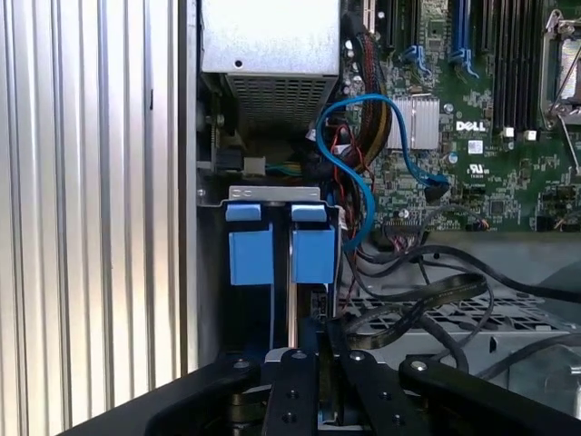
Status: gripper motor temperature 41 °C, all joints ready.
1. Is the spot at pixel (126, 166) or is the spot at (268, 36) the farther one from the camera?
My answer is the spot at pixel (126, 166).
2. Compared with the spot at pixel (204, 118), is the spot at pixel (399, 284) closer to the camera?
No.
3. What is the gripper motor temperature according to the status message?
The gripper motor temperature is 41 °C.
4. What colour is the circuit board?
Mostly green.
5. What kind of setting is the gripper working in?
It is working inside an open computer case, next to a ridged metallic surface.
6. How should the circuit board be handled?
Hold it gently by its edges and avoid touching the components or building up static.
